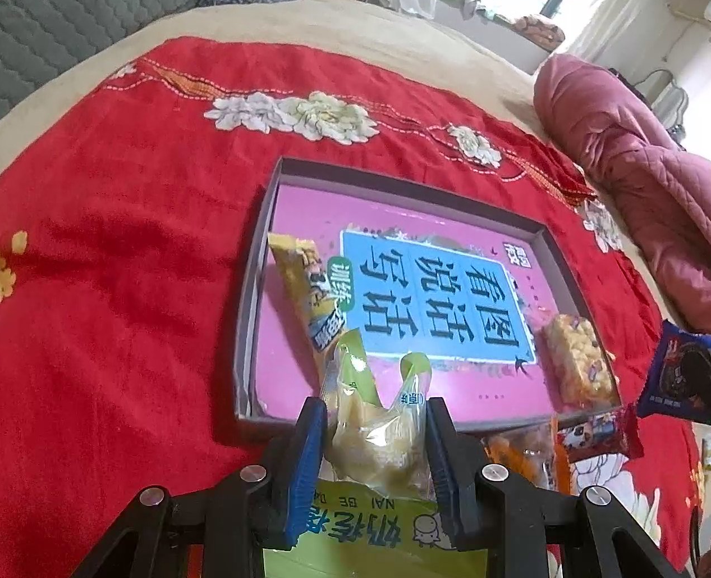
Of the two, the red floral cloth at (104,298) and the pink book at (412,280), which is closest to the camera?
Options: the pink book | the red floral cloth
the red floral cloth
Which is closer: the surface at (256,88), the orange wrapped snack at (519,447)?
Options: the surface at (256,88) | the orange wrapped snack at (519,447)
the orange wrapped snack at (519,447)
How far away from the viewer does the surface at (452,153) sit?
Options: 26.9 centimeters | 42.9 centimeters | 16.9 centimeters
42.9 centimeters
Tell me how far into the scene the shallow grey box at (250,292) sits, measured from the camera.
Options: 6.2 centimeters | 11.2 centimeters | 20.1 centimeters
20.1 centimeters
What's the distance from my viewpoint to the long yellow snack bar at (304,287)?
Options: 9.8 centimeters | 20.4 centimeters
20.4 centimeters
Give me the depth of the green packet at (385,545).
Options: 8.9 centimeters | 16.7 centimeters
8.9 centimeters
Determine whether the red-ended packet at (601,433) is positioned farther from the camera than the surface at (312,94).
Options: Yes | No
No
